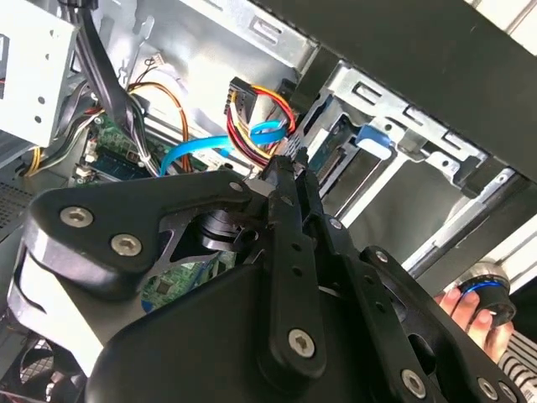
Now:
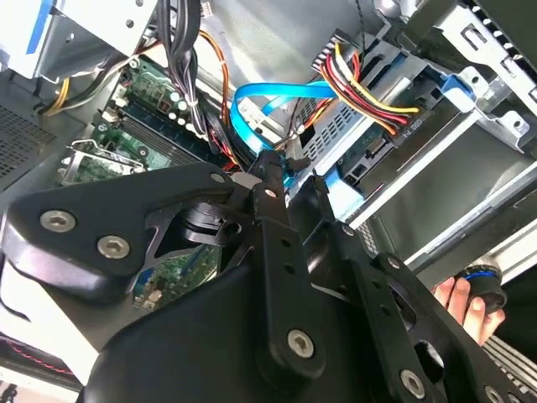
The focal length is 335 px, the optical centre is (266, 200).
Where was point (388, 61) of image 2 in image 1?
[320, 102]
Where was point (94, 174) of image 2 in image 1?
hidden
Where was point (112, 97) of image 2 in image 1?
[84, 153]
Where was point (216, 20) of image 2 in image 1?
[170, 68]
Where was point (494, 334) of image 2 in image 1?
[524, 337]
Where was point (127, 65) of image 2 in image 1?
[92, 122]
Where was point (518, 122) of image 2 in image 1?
[446, 162]
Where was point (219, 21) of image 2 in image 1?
[173, 69]
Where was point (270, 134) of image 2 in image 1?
[240, 168]
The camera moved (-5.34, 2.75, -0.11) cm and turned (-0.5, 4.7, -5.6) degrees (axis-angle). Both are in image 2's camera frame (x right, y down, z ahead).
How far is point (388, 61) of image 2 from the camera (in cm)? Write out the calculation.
Same point in image 1: (320, 102)
Lens distortion: small
Corrected for the turn = (320, 102) rotated by (0.5, -4.7, 5.6) degrees = (302, 104)
Parallax in x = 302 - 388 = -86 px
Pixels from centre = 302 - 266 = 36 px
Depth = (focal length * move right - pixels from centre * move ahead) / parallax = (335 * (-5.34) - 36 * (-0.11)) / (-86) = (-1788.9 - (-3.96)) / (-86) = -1784.94 / (-86) = 20.8 cm
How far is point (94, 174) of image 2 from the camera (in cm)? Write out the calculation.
Same point in image 1: hidden, so can't triangulate
Depth ≈ 34.9 cm
